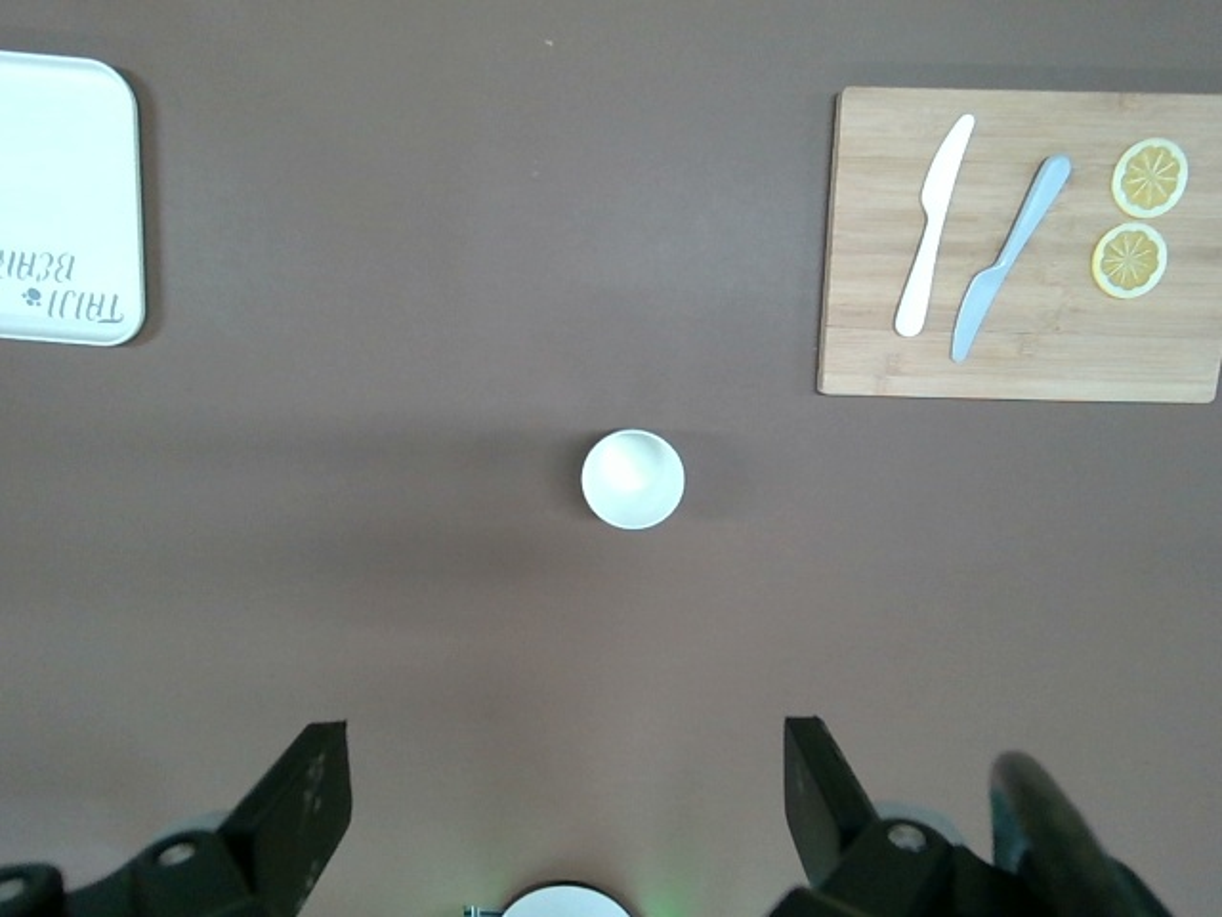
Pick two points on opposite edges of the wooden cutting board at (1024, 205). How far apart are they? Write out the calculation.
True size ≈ 24.0 cm
Edge pixels: (1019, 399), (1027, 93)
Size in pixels = √((1027 - 1019)² + (399 - 93)²) = 306 px
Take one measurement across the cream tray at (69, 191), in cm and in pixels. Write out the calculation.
True size ≈ 22.1 cm
Edge pixels: (73, 58), (73, 344)
Size in pixels = 344 - 58 = 286 px
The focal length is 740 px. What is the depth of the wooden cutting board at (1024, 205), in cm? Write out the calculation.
Distance from the camera = focal length × true size / size in pixels = 740 × 24.0 / 306 = 58.0 cm
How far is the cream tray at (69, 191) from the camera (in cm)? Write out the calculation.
Distance from the camera = focal length × true size / size in pixels = 740 × 22.1 / 286 = 57.2 cm
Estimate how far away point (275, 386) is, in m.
0.62
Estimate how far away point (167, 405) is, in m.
0.63
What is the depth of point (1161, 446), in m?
0.63
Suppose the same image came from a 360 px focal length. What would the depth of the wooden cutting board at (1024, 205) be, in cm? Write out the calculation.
Distance from the camera = focal length × true size / size in pixels = 360 × 24.0 / 306 = 28.2 cm
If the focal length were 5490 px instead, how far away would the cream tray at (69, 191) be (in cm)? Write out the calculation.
Distance from the camera = focal length × true size / size in pixels = 5490 × 22.1 / 286 = 424.2 cm
